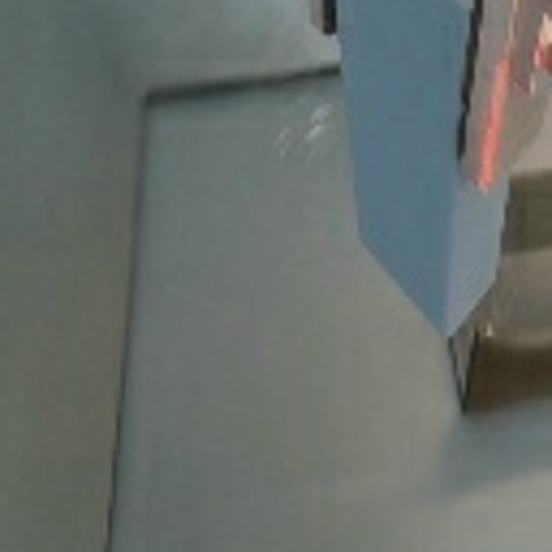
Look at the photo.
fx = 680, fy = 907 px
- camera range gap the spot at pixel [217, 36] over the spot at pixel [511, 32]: 42.0 cm.
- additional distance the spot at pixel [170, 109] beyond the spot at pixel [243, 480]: 12.7 cm.
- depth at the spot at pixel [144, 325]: 45.9 cm.
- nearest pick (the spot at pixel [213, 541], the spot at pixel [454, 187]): The spot at pixel [454, 187].
